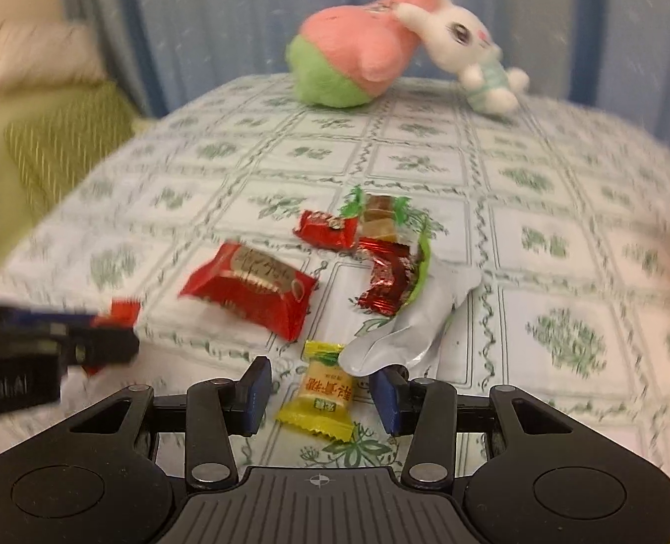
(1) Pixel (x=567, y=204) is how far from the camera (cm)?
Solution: roughly 26.3 centimeters
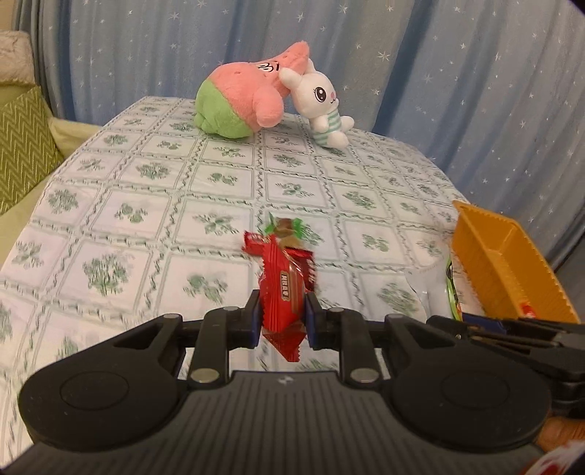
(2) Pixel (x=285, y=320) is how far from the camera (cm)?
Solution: roughly 12.2 centimeters
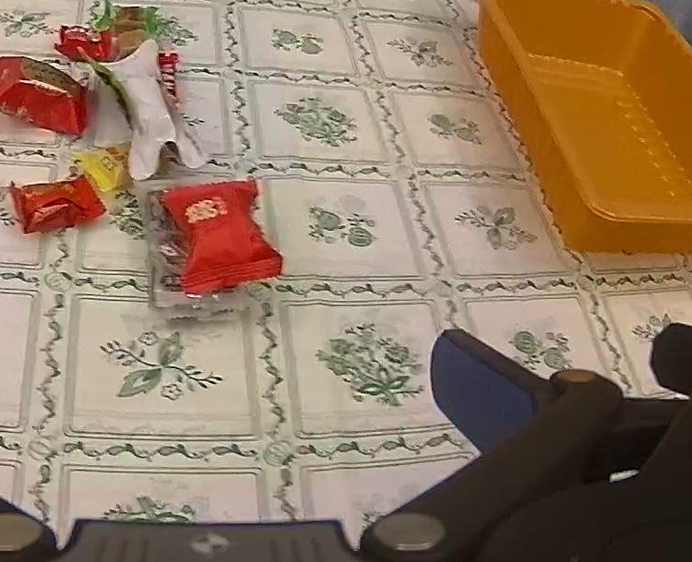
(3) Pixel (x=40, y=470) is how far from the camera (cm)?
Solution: roughly 25.5 centimeters
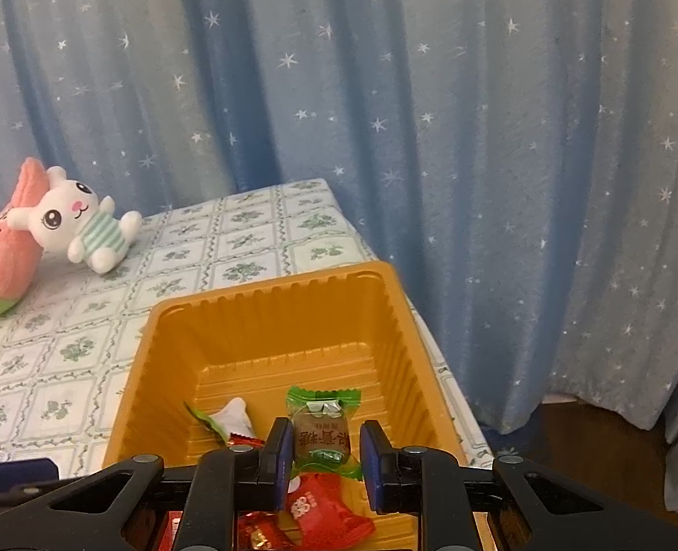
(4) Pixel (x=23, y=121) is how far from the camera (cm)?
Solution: roughly 75.6 centimeters
